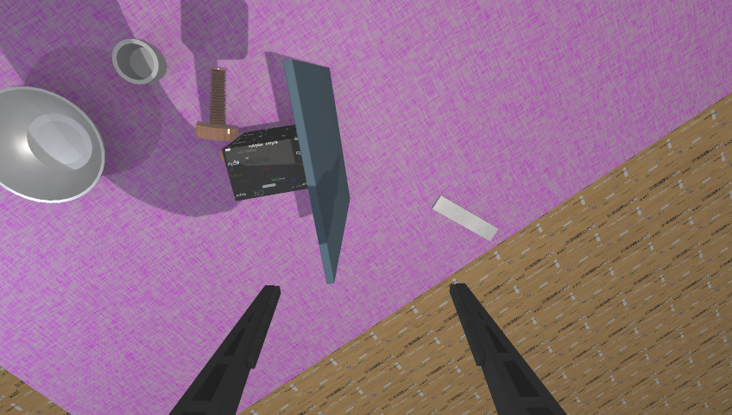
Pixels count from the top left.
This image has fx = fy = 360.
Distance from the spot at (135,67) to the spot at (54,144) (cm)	13.9 centimetres
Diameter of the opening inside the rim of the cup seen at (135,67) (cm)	3.7 centimetres
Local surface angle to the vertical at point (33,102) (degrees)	42 deg
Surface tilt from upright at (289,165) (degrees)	90 deg
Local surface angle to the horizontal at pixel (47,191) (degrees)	60 deg
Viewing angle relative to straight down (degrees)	21 deg
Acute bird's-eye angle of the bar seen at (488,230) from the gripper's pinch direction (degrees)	31 deg
